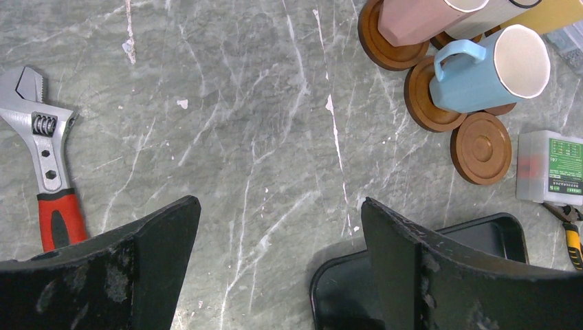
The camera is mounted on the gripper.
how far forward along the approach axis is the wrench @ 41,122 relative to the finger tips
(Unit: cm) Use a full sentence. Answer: The wrench @ 41,122 lies ahead of the gripper tips, along the gripper axis, by 12.7 centimetres.
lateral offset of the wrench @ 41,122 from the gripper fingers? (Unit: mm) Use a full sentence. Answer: I need to move sideways to line up with the wrench @ 41,122, and the move is 233 millimetres to the left.
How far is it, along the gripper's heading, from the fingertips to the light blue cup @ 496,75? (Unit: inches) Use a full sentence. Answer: Counting only the direction the gripper points, the light blue cup @ 496,75 is ahead of the jaw tips by 7.5 inches.
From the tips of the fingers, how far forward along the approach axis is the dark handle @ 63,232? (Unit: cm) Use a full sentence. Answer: Only counting the approach direction, the dark handle @ 63,232 is forward of the fingertip plane by 4.5 centimetres.
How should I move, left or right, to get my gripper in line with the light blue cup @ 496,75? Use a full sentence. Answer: To grasp the light blue cup @ 496,75, the jaws have to slide right.
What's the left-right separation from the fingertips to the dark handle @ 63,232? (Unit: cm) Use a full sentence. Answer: The lateral offset of the dark handle @ 63,232 from the gripper fingertips is 21.0 centimetres to the left.
